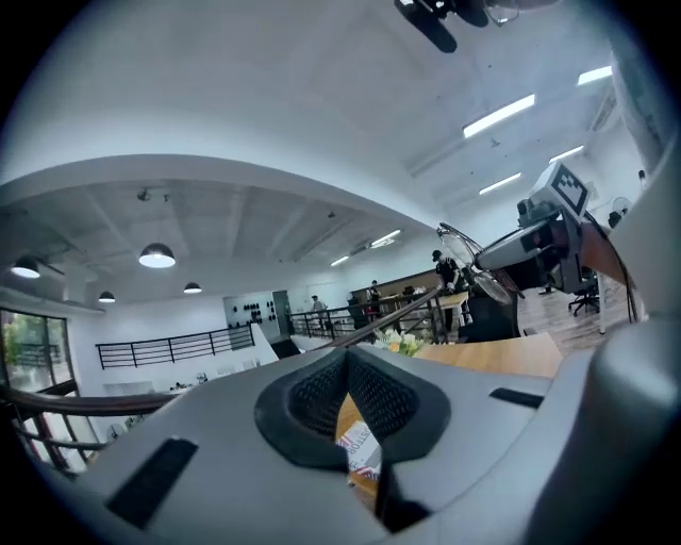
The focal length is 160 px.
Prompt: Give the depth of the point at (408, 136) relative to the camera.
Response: 2.43 m

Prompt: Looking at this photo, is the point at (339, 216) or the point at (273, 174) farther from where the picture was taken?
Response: The point at (339, 216)

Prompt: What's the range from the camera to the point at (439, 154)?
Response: 2.73 m

